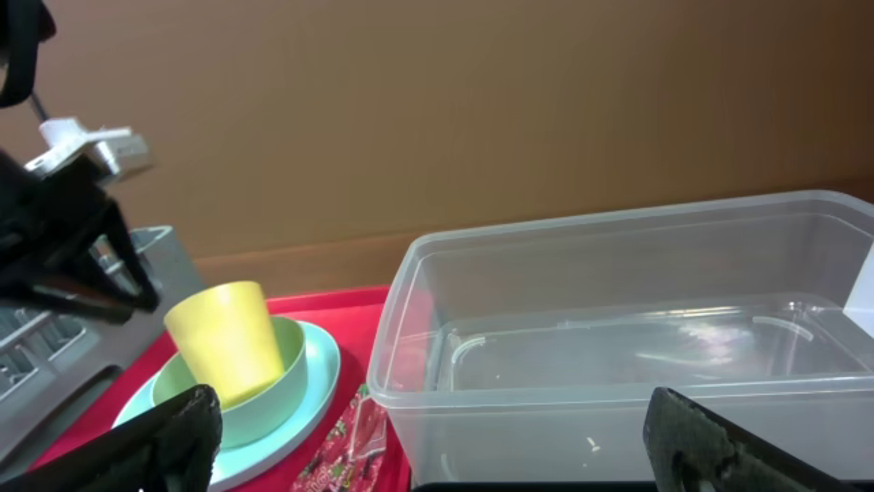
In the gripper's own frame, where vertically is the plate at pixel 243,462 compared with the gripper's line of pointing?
185 millimetres down
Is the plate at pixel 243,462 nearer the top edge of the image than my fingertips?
no
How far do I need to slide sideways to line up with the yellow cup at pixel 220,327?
164 millimetres to the left
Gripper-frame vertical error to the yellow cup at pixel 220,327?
126 millimetres down
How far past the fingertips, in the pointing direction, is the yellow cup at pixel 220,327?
208 millimetres
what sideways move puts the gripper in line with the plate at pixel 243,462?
128 millimetres to the left
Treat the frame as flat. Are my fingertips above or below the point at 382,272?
below
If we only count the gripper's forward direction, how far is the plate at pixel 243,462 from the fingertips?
135 millimetres
